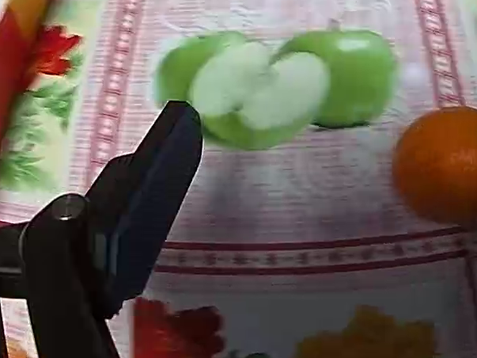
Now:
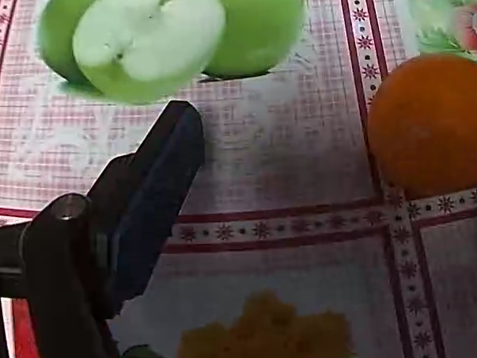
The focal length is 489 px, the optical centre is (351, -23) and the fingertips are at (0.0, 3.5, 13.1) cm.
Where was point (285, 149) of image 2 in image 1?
[385, 187]
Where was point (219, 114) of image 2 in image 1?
[328, 158]
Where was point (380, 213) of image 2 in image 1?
[463, 238]
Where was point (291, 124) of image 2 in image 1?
[390, 167]
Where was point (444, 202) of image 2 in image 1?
out of view
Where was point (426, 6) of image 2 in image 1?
out of view
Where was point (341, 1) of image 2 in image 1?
[428, 62]
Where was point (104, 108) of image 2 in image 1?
[225, 153]
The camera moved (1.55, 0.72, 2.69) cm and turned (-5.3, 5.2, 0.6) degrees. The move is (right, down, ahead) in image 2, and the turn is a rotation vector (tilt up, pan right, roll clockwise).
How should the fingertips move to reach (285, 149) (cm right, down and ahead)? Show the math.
Same point in image 1: (385, 187)
Lens distortion: too large to triangulate
Depth by eye ≈ 12.2 cm
Right of the camera ≈ -1.7 cm
Down from the camera ≈ 4.5 cm
From the fingertips = (right, down, depth) - fingertips = (-1.7, 4.5, 12.2) - (0.0, 3.5, 13.1) = (-1.7, 1.0, -0.9) cm
Would the fingertips close on that exact spot? yes
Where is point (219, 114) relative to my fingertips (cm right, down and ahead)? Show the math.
Same point in image 1: (328, 158)
Lens distortion: too large to triangulate
Depth by eye ≈ 12.6 cm
Right of the camera ≈ -3.6 cm
Down from the camera ≈ 3.7 cm
From the fingertips = (right, down, depth) - fingertips = (-3.6, 3.7, 12.6) - (0.0, 3.5, 13.1) = (-3.6, 0.2, -0.5) cm
Would the fingertips close on that exact spot? maybe
